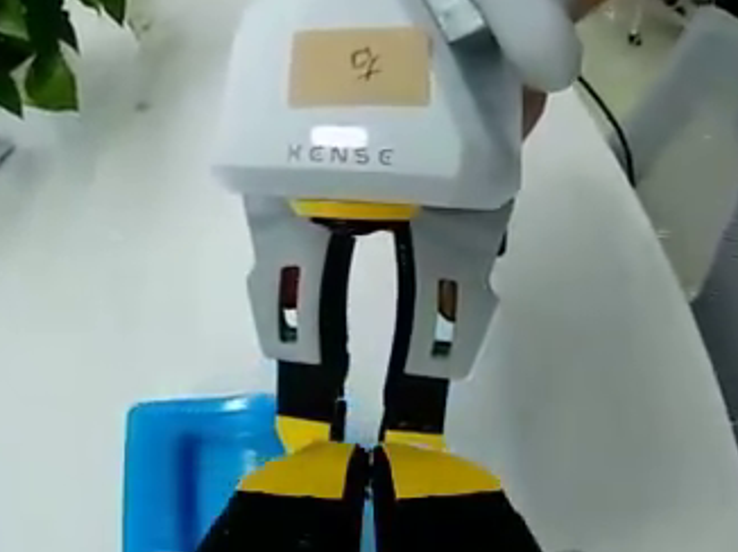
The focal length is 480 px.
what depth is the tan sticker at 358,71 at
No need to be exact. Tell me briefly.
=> In camera coordinates, the tan sticker at 358,71 has a depth of 8cm.
